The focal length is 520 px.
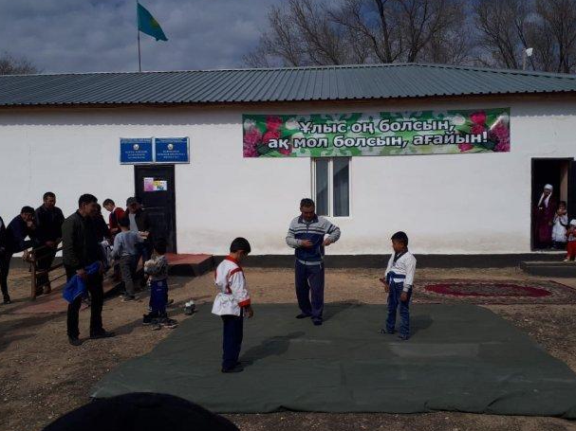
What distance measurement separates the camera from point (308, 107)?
12.1 meters

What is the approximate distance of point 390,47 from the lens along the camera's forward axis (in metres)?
30.2

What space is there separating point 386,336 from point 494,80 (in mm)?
9166

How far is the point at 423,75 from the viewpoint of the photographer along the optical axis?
14.4m

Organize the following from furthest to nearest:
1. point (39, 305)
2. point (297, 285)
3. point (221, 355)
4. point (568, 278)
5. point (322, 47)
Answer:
1. point (322, 47)
2. point (568, 278)
3. point (39, 305)
4. point (297, 285)
5. point (221, 355)

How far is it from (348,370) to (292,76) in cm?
1199

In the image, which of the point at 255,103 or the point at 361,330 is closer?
the point at 361,330

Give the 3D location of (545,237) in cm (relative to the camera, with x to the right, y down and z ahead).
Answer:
(609, 52, 1209)

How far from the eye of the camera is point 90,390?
5025mm

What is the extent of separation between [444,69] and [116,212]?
1021cm

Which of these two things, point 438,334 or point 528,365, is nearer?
point 528,365

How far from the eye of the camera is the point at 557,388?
4669 mm

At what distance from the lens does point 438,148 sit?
11.9 metres

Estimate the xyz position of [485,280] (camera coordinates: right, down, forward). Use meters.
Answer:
(4.05, 1.34, 10.51)

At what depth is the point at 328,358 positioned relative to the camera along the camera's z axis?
577 centimetres

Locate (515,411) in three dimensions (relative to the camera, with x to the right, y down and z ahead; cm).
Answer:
(193, 166, 434)

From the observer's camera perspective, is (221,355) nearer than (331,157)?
Yes

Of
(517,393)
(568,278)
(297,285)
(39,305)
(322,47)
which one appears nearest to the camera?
(517,393)

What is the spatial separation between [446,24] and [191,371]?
29137mm

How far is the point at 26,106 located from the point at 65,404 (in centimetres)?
978

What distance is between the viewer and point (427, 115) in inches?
468

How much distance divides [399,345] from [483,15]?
1226 inches

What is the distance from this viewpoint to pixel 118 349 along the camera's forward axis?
6.40 meters
